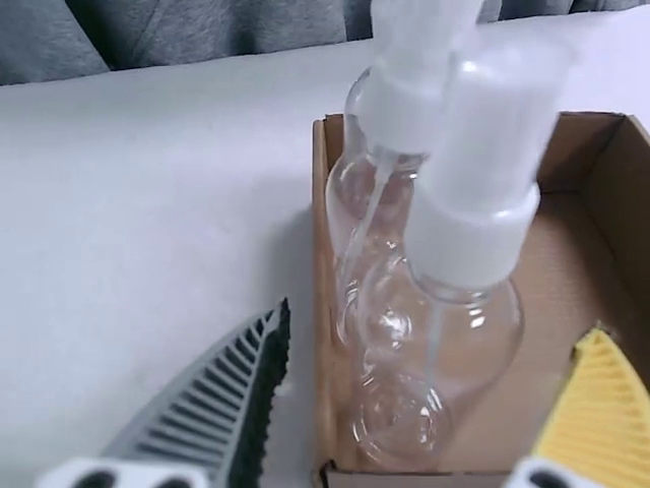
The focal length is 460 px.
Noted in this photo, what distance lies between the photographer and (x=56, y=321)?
22.2cm

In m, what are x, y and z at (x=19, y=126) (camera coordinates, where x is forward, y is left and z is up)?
(0.333, 0.222, 0.087)

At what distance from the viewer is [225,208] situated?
0.266 metres

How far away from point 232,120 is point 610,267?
0.814ft

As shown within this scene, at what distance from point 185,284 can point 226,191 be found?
0.069 meters

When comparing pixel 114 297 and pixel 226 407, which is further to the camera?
pixel 114 297

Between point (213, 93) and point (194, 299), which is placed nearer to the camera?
point (194, 299)

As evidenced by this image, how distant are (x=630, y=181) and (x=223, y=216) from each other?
0.678ft

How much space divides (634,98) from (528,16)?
129 mm

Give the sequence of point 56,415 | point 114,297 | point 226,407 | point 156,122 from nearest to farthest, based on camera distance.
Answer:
point 226,407 < point 56,415 < point 114,297 < point 156,122

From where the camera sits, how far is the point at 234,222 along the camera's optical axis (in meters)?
0.259

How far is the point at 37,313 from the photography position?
22.6 centimetres

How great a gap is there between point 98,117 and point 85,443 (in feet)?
0.779

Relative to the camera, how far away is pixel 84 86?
0.361 m

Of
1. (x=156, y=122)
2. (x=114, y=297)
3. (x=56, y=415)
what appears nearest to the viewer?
(x=56, y=415)

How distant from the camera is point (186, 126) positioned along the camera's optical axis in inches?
12.64

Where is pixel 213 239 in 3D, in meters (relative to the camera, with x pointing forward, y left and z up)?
(0.251, 0.062, 0.004)

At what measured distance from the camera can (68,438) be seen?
0.186 metres

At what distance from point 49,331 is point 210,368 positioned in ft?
0.524

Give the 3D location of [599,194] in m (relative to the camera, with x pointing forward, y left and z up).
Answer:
(0.239, -0.142, 0.027)

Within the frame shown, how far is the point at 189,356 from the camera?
0.206 meters

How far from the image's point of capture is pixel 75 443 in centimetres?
18.4

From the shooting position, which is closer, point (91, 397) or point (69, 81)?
point (91, 397)
